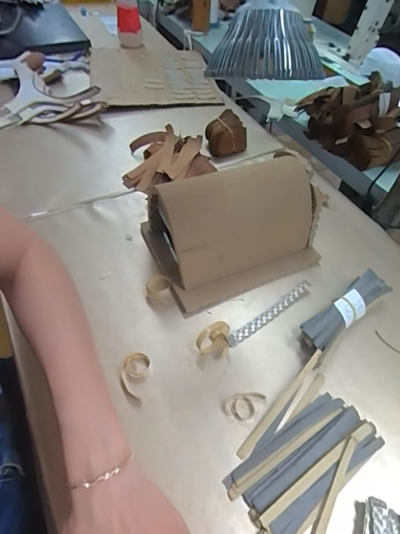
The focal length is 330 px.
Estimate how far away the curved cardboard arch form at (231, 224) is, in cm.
42.8
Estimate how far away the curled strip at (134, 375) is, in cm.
34.5
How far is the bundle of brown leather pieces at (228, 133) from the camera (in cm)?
61.1
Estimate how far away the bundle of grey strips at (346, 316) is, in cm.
39.9
